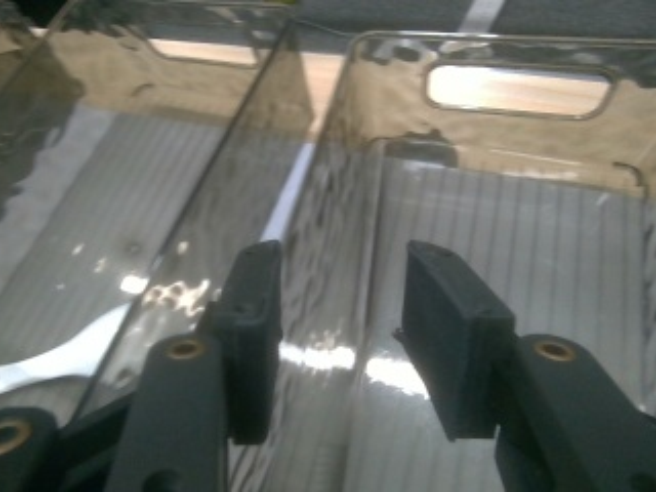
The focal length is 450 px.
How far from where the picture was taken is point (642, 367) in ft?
0.670

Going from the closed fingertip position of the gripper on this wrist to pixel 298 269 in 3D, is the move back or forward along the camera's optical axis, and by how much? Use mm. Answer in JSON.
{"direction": "forward", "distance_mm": 80}

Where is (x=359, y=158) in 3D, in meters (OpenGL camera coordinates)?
(0.018, 0.051, -0.264)

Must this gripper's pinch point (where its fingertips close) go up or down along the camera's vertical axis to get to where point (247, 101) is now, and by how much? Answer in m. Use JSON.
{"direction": "up", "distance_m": 0.074}

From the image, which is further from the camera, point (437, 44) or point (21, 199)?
point (21, 199)

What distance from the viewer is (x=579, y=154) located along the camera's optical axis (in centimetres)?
24.7

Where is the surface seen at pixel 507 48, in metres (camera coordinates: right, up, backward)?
(0.082, 0.091, -0.208)

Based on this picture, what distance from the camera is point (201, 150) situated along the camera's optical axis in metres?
0.294

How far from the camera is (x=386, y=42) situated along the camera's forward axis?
0.221 m

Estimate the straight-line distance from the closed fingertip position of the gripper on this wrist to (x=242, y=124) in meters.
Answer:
0.122

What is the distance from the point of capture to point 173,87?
1.034 ft

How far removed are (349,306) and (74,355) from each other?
149mm

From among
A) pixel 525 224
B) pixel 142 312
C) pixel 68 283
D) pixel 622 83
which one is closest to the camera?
pixel 142 312

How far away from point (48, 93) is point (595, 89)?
303 mm

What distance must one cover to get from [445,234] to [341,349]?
8.4 centimetres

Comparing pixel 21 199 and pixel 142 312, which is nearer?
pixel 142 312

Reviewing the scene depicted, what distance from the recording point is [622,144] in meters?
0.235

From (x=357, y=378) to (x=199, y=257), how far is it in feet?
0.314

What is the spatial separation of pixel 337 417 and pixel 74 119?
25.3 cm

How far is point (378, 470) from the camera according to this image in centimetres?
20.1

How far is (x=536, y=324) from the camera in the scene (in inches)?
8.63

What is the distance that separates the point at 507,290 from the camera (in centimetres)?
22.8

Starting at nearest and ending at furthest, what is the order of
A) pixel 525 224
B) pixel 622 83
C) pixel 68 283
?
1. pixel 622 83
2. pixel 525 224
3. pixel 68 283

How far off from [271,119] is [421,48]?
8.2cm

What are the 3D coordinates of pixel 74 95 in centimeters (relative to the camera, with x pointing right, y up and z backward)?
(-16.7, 10.0, -28.4)

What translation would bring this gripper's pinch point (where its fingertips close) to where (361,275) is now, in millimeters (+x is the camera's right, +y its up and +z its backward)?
(15, -9, -129)

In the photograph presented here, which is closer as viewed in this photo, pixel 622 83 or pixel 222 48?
pixel 622 83
